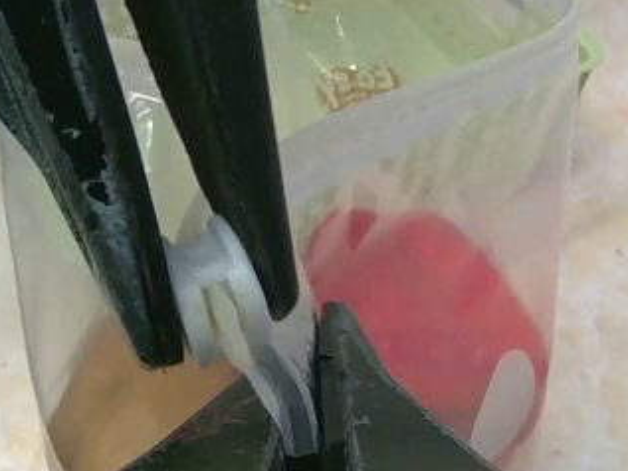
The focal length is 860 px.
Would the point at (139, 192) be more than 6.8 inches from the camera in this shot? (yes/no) No.
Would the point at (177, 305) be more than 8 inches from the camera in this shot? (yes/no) No.
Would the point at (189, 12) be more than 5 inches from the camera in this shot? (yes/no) No.
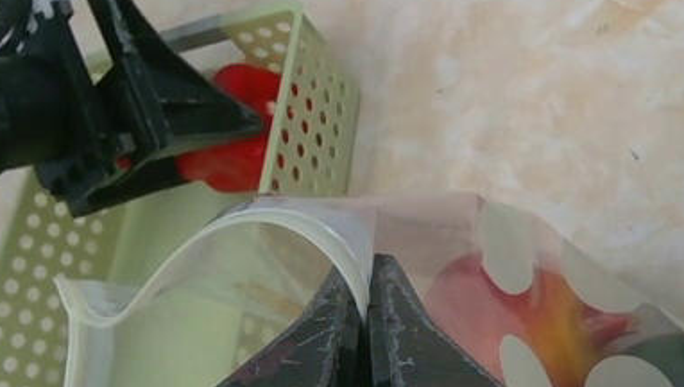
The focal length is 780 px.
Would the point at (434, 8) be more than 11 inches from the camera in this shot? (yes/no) Yes.
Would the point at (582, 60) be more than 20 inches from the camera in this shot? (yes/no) No.
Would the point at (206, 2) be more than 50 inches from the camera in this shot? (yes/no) No.
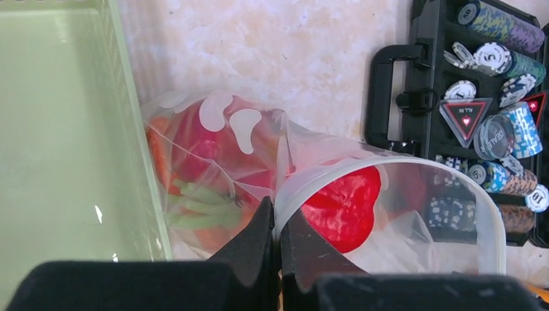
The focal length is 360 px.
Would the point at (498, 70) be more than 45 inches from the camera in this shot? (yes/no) No.
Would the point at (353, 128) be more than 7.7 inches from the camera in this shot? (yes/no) Yes.
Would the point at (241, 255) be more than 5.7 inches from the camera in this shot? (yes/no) No.
